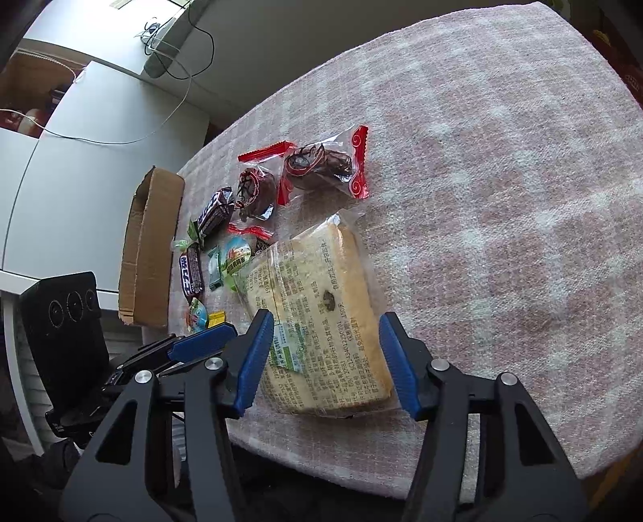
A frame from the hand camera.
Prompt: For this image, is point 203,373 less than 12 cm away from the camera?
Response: yes

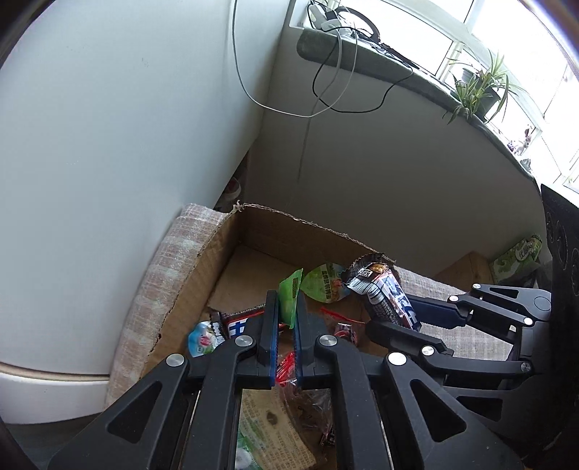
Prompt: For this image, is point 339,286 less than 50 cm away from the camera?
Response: yes

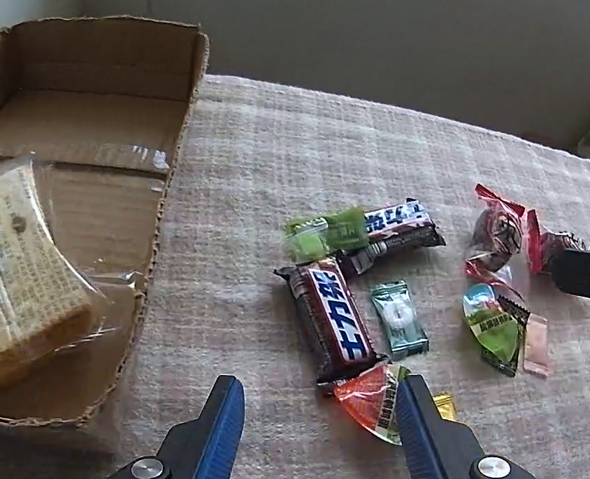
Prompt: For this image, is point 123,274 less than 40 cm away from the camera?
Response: yes

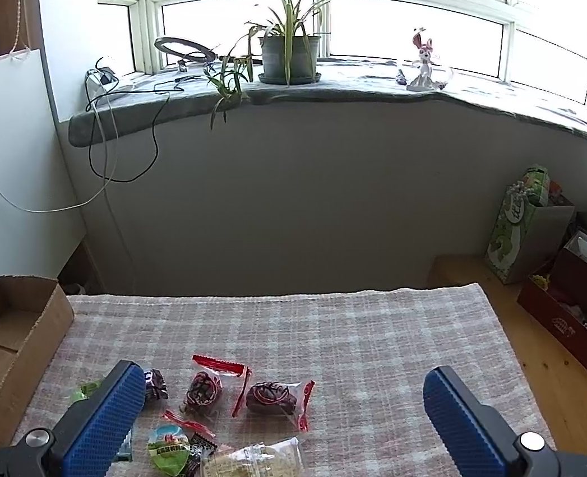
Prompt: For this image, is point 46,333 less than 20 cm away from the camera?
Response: no

